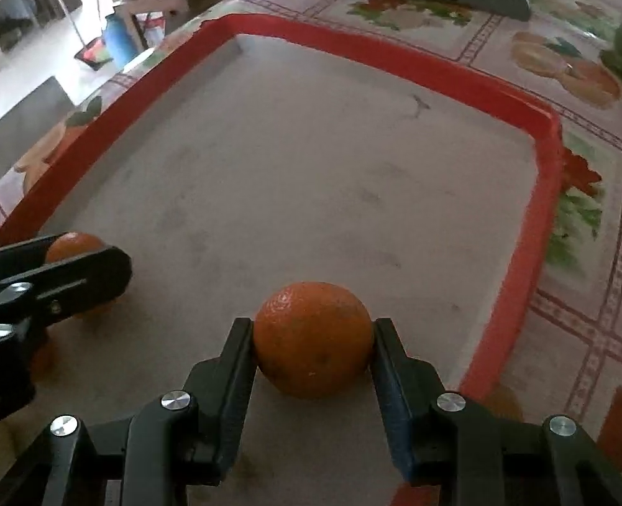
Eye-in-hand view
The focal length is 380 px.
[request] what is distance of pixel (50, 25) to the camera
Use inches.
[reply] 90.9 inches
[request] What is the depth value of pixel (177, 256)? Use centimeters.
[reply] 15.4 centimeters
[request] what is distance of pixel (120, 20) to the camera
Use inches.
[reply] 46.6 inches
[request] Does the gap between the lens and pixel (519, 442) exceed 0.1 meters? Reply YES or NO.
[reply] NO
